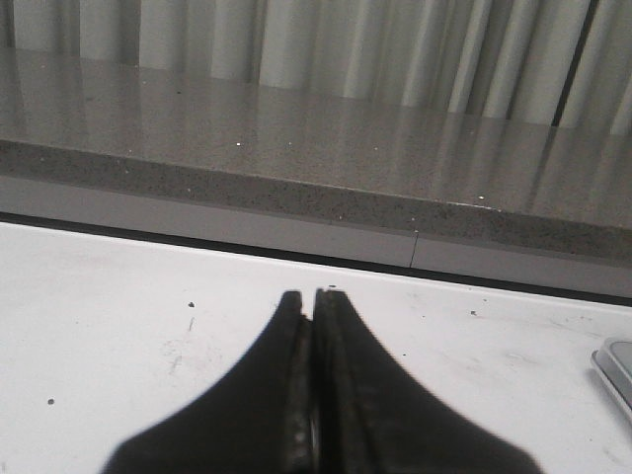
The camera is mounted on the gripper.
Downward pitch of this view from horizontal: 25°
